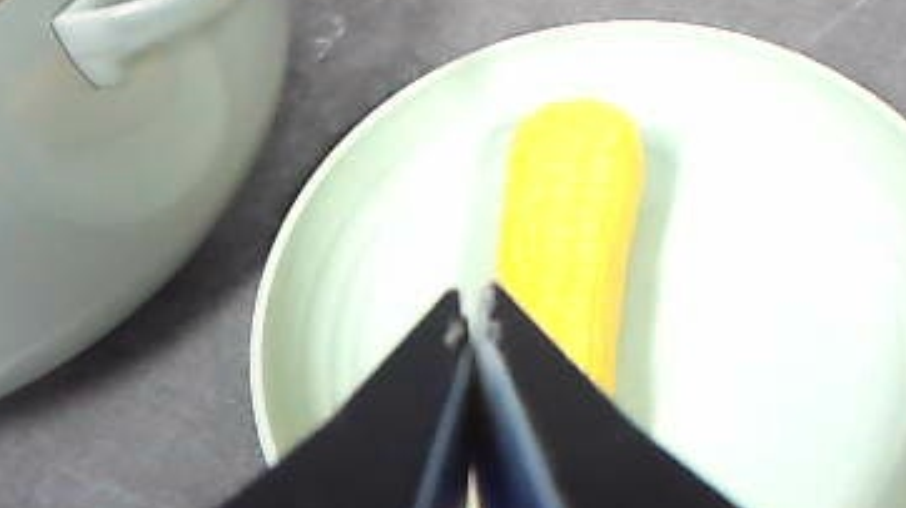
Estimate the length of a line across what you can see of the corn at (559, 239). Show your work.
Physical size ≈ 3.6 cm
Edge pixels: (501, 231), (629, 250)
Size in the image = √((629 - 501)² + (250 - 231)²) = 129 px
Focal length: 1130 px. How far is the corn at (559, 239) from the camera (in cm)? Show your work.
Distance = focal length · physical size / size in the image = 1130 · 3.6 / 129 = 31.5 cm
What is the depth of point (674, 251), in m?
0.33
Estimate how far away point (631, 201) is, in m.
0.32
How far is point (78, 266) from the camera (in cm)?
29.8
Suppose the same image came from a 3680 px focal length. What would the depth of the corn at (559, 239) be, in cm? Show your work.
Distance = focal length · physical size / size in the image = 3680 · 3.6 / 129 = 102.7 cm
